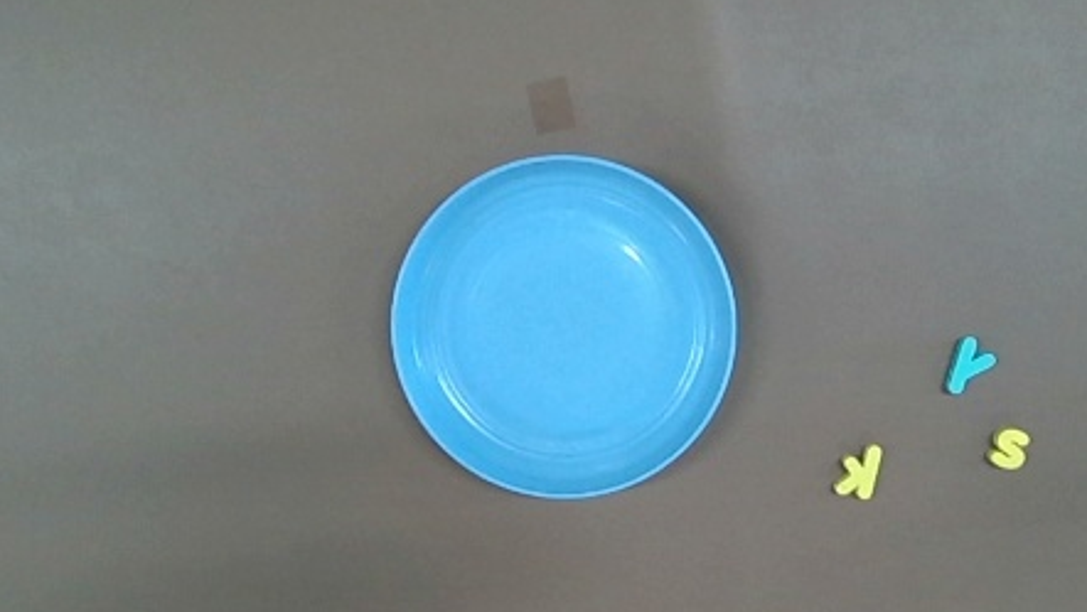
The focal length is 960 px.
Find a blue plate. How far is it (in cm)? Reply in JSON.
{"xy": [564, 306], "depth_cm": 56.4}
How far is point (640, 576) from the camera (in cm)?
58.5
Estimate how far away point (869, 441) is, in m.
0.576
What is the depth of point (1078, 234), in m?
0.563
